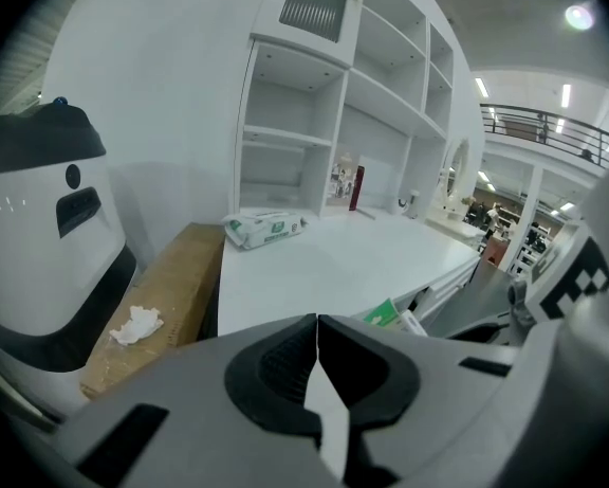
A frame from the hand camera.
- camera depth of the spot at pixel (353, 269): 297 millimetres
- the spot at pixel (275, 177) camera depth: 650 millimetres
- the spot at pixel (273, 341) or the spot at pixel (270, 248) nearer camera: the spot at pixel (273, 341)
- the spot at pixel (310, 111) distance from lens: 549 millimetres
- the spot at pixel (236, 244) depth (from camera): 293 millimetres
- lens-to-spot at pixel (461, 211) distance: 1361 millimetres
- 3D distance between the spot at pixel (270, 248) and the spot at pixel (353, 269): 173 millimetres
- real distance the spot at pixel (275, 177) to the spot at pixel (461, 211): 2090 millimetres
